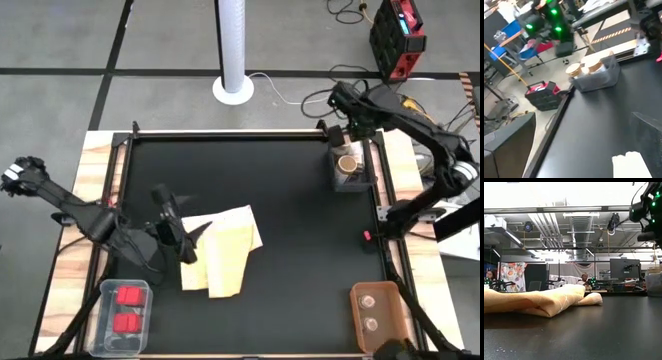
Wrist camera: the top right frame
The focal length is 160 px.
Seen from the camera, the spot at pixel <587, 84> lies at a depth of 0.650 metres.
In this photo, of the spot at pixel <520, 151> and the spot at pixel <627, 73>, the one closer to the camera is the spot at pixel <520, 151>.
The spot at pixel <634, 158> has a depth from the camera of 0.347 metres.
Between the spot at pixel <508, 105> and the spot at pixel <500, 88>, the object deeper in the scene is the spot at pixel <500, 88>.
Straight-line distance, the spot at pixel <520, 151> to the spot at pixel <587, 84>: 0.578 metres.
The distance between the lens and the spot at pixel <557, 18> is 0.476 metres.
